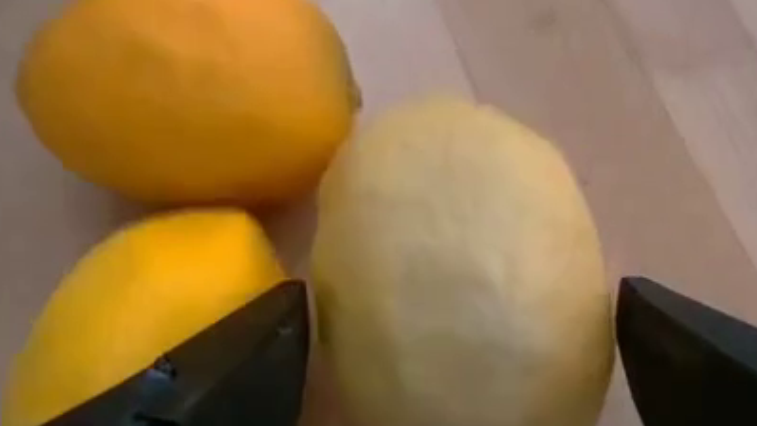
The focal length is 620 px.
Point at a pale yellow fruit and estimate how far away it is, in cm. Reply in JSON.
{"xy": [463, 293], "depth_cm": 9.3}
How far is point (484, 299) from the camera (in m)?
0.093
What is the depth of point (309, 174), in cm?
13.5
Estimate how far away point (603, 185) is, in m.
0.157
